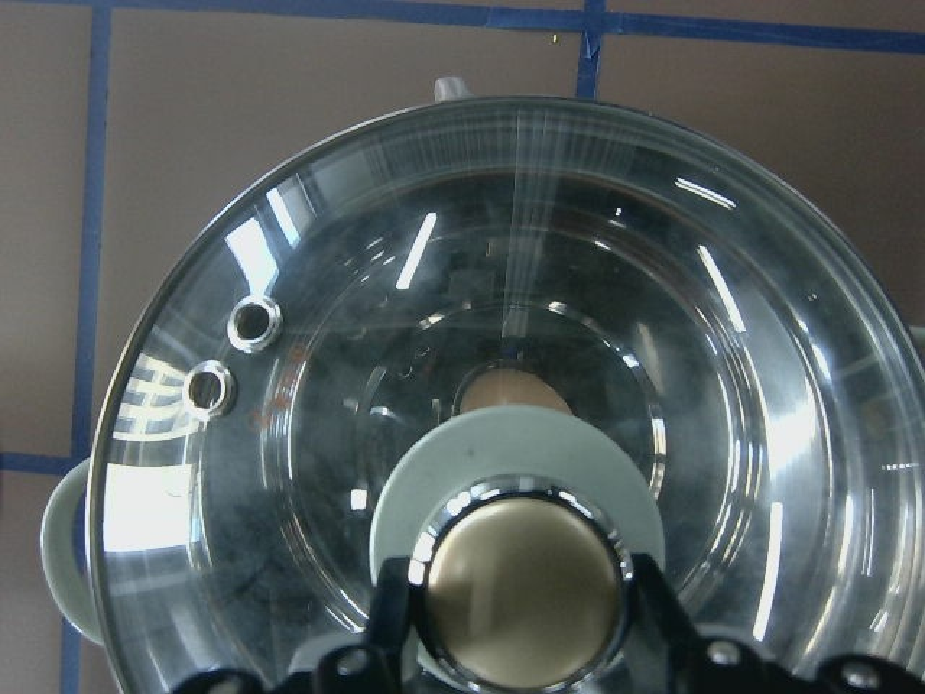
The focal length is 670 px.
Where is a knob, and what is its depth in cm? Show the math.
Location: (519, 586)
Edges: (421, 584), (623, 584)
Apparent size = 623 - 421 = 202 px
Real size ≈ 4.2 cm
Distance = focal length * real size / apparent size = 670 * 4.2 / 202 = 13.9 cm
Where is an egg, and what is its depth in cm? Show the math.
Location: (506, 392)
Edges: (466, 390), (555, 391)
Apparent size = sqrt((555 - 466)^2 + (391 - 390)^2) = 89 px
Real size ≈ 3.7 cm
Distance = focal length * real size / apparent size = 670 * 3.7 / 89 = 27.9 cm
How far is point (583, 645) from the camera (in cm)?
13.4
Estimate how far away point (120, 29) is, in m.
0.33
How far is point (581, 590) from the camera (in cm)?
13.5
